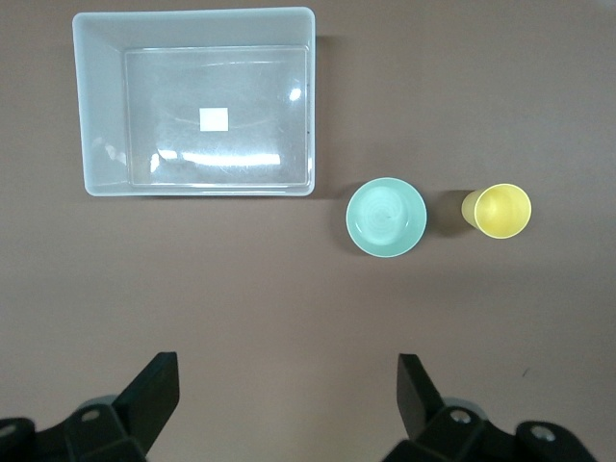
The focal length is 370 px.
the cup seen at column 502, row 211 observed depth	56 cm.
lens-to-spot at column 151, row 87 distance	59 cm.
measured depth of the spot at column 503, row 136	58 cm.
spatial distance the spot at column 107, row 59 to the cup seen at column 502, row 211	63 cm.
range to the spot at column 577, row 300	60 cm.
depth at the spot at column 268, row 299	62 cm.
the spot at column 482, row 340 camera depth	62 cm.
